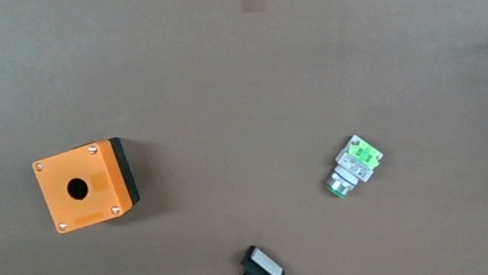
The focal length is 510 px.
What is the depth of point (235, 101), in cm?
55.3
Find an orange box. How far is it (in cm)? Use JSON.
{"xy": [87, 184], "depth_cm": 50.3}
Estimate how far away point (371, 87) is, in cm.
54.9
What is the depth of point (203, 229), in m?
0.58
